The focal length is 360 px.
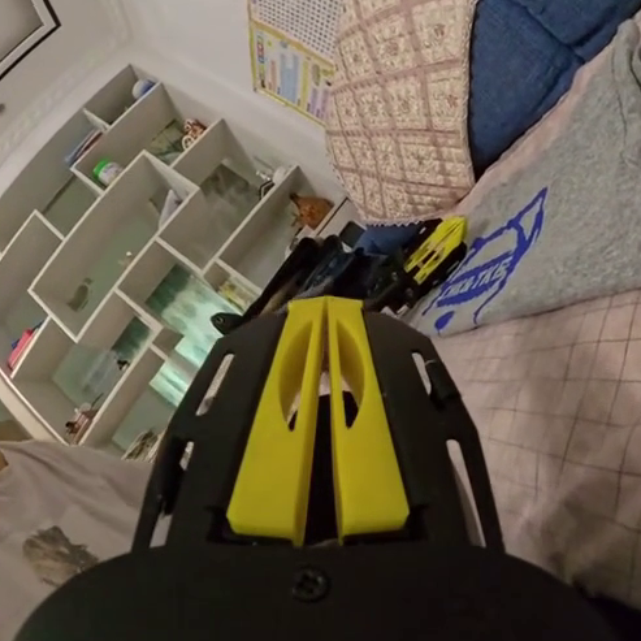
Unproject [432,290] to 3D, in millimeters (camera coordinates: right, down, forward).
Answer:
(224, -59, 703)

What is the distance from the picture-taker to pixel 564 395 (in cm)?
20.5

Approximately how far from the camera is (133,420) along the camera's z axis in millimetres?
2669

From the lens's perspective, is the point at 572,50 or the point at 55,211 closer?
the point at 572,50

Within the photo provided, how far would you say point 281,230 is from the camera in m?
2.885

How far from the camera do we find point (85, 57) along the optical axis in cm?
237.0

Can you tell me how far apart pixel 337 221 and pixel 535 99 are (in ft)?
6.064

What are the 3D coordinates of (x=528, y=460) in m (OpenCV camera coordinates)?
(0.139, 0.096, 0.211)

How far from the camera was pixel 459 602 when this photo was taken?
0.139 feet

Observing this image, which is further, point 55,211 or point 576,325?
point 55,211

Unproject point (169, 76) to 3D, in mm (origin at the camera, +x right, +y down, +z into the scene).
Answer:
(-1315, -2064, 2529)

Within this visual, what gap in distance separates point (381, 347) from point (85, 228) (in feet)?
9.778

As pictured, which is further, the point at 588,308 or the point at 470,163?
the point at 470,163

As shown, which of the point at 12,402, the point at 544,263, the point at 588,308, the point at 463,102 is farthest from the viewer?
the point at 12,402

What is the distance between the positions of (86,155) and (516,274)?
3.170 metres

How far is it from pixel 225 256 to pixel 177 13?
1.899 m

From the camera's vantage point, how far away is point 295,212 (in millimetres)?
2848

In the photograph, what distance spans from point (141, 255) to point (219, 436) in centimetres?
258.5

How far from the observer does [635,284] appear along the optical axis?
0.176 m

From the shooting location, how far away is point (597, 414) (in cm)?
16.9

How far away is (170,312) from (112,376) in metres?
0.724

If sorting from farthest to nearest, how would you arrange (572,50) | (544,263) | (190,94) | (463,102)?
(190,94) > (463,102) > (572,50) > (544,263)

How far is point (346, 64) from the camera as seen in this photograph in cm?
114.8
